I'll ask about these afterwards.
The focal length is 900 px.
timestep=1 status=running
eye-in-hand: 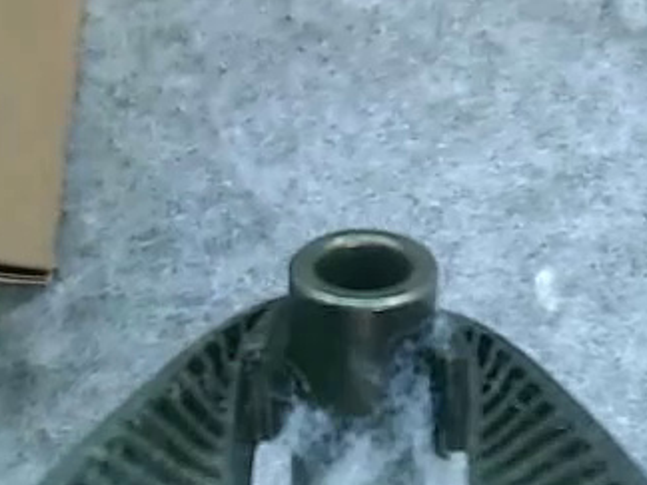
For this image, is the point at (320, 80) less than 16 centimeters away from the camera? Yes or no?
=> No.
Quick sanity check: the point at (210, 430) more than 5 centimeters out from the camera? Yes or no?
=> Yes.
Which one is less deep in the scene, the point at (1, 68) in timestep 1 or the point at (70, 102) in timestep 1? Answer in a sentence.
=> That would be the point at (1, 68) in timestep 1.
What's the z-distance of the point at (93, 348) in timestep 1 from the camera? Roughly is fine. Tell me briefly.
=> About 21 centimeters.
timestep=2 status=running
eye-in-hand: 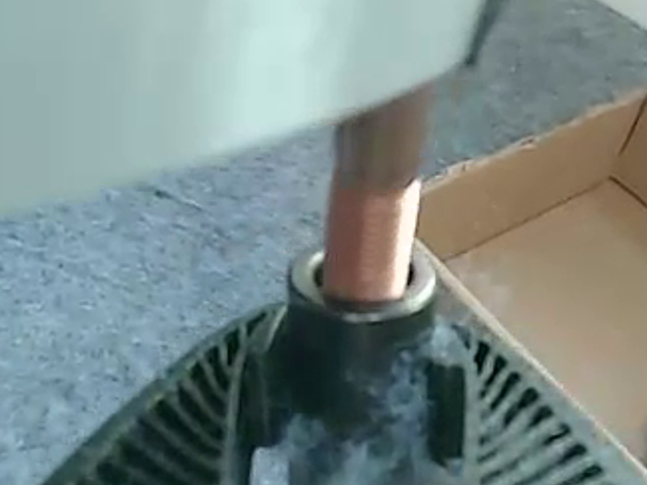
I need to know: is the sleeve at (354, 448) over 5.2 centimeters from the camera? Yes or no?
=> Yes.
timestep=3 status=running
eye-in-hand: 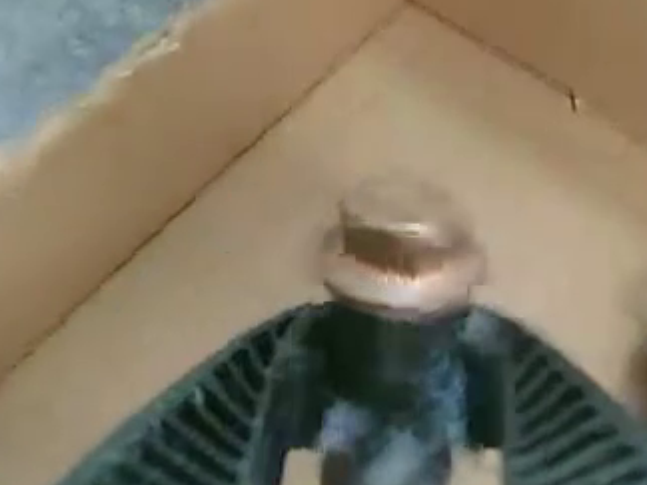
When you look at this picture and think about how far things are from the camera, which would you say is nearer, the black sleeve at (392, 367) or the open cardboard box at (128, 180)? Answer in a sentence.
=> It's the black sleeve.
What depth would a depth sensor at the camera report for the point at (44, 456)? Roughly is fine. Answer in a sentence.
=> It's roughly 17 centimeters from the lens.
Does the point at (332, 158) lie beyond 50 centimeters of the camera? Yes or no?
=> No.
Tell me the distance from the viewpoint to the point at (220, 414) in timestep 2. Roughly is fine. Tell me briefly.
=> Somewhere near 11 centimeters.
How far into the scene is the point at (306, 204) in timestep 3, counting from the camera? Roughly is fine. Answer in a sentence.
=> It's about 19 centimeters away.
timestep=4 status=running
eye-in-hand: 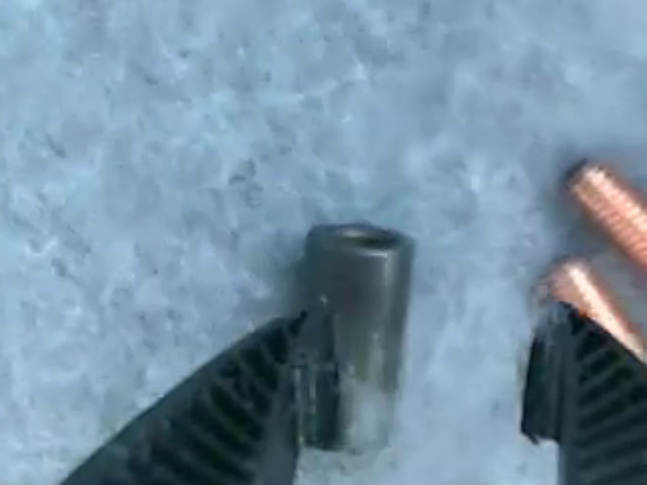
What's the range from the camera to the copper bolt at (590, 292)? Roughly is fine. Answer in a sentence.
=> I'd say 15 centimeters.
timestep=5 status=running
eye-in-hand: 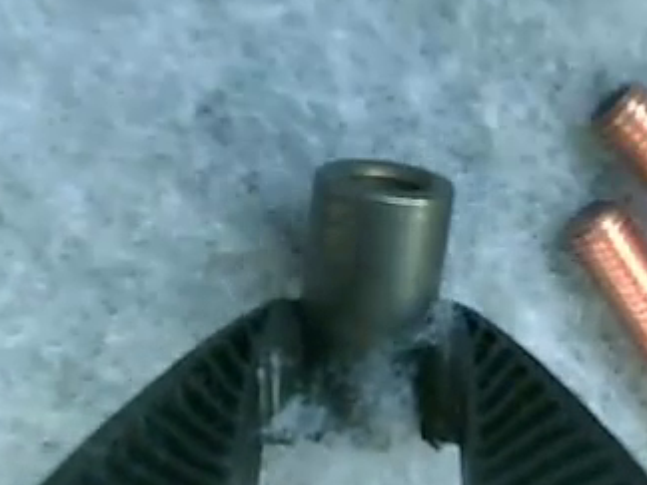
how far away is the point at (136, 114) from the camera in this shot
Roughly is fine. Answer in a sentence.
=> Its depth is about 13 centimeters.
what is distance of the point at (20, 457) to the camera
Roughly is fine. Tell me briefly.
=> Looks like 15 centimeters.
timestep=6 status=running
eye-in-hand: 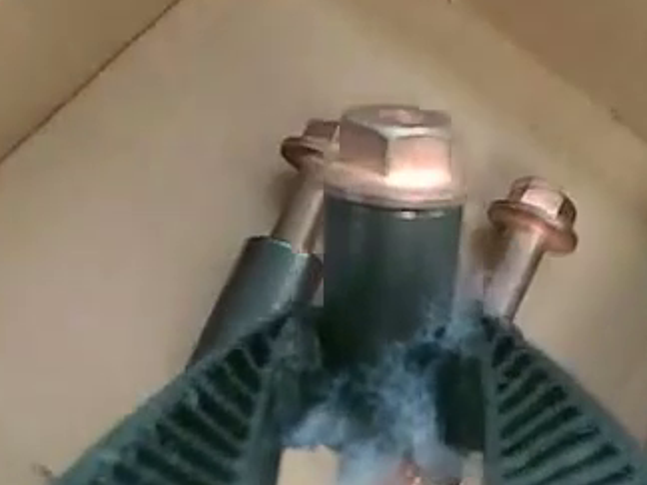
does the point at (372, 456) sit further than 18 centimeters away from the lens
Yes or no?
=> No.
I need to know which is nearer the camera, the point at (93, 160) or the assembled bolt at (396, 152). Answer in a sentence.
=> The assembled bolt at (396, 152) is nearer the lens.
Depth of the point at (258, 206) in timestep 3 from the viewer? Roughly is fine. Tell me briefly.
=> Close to 19 centimeters.
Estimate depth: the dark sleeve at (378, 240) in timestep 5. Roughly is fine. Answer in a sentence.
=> Its depth is about 11 centimeters.
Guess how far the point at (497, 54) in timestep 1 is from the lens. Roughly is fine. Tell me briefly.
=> Estimated at 20 centimeters.
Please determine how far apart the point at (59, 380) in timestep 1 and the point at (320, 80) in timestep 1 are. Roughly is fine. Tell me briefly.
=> Somewhere around 9 centimeters.
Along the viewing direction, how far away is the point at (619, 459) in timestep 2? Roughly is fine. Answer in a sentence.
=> It's 9 centimeters away.
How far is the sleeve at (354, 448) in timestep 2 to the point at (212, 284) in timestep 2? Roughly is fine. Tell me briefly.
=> Looks like 22 centimeters.
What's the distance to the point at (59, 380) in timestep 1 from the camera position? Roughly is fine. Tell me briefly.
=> Close to 21 centimeters.
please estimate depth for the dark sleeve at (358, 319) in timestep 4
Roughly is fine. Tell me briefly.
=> Roughly 15 centimeters from the viewpoint.
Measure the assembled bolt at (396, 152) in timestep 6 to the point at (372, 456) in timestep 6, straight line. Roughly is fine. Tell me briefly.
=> Estimated: 4 centimeters.
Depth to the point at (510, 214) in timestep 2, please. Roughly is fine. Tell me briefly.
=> Approximately 36 centimeters.
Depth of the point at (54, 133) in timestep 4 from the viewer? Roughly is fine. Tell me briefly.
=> Roughly 16 centimeters.
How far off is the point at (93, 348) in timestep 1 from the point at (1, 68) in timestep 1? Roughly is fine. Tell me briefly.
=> Best guess: 7 centimeters.
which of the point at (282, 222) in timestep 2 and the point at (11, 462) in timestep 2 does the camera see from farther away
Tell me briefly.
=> The point at (282, 222) in timestep 2, by depth.
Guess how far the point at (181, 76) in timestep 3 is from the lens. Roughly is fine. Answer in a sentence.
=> The depth is 16 centimeters.
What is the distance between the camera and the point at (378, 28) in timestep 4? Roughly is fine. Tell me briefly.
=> Around 15 centimeters.
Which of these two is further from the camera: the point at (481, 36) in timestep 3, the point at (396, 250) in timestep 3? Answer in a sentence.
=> The point at (481, 36) in timestep 3 lies farther out.
